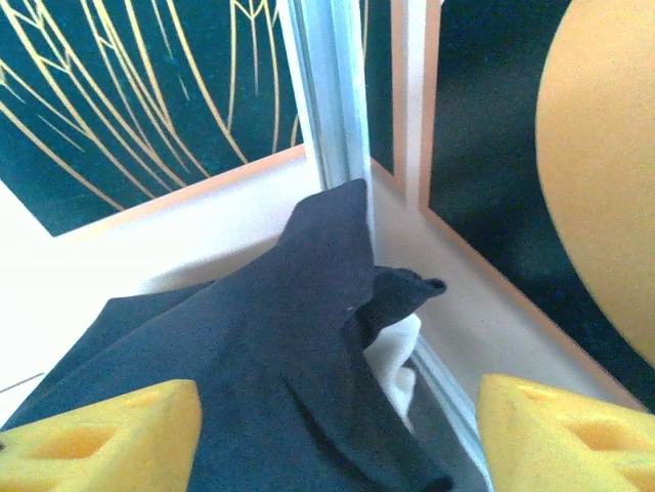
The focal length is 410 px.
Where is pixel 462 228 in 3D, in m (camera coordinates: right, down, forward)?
(0.084, -0.014, 0.252)

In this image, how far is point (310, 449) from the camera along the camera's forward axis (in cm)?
16.0

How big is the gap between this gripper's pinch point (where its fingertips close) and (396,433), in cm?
8.3

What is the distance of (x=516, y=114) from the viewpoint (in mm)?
176

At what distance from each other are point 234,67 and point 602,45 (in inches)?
8.74

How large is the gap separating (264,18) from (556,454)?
0.29 m

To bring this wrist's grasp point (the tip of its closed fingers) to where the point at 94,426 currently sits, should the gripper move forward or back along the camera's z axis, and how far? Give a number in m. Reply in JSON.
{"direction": "back", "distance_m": 0.023}

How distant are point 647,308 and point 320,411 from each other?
13.6cm

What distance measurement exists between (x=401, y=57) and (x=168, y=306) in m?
0.21

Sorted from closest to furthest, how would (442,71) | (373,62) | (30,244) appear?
(442,71) < (373,62) < (30,244)

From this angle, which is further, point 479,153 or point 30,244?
point 30,244

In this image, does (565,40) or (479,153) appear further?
(479,153)

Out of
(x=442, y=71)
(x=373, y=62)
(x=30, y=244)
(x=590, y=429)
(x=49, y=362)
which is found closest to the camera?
(x=590, y=429)

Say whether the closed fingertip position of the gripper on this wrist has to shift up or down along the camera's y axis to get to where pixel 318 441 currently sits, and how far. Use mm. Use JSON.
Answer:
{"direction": "down", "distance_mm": 42}

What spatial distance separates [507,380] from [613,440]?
0.02 metres

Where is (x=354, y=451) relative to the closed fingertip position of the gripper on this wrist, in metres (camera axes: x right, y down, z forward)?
(0.009, 0.044, 0.063)

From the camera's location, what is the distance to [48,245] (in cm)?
30.1

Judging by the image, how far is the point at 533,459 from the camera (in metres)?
0.07

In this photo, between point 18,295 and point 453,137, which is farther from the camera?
point 18,295

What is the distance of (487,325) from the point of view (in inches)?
10.12

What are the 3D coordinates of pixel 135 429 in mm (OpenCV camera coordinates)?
(-32, 30, 67)

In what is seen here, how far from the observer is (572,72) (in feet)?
0.48

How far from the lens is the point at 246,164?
13.11 inches

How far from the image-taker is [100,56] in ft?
0.79

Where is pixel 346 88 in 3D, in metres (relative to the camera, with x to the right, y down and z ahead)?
(0.014, -0.115, 0.287)

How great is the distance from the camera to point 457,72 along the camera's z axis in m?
0.20

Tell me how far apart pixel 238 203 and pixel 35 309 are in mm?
185
